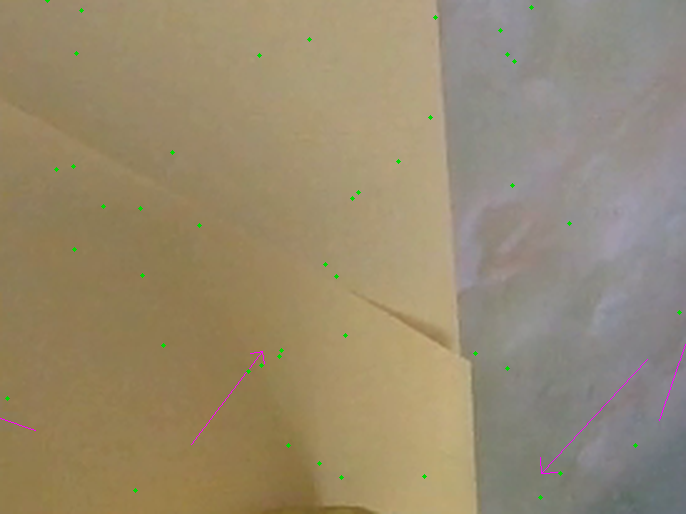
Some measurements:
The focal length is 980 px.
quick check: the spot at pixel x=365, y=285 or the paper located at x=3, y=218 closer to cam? the paper located at x=3, y=218
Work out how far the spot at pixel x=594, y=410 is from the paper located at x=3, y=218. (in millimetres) 88 mm
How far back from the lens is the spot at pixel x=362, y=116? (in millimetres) 84 mm
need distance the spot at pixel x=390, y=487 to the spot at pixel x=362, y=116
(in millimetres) 39 mm
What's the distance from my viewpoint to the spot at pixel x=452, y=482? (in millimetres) 110 mm
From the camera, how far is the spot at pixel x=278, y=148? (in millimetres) 78 mm
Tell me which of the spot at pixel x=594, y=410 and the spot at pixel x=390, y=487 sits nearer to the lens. the spot at pixel x=390, y=487
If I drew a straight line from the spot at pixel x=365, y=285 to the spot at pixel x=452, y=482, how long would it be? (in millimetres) 31 mm
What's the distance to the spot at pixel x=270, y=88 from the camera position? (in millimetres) 76 mm
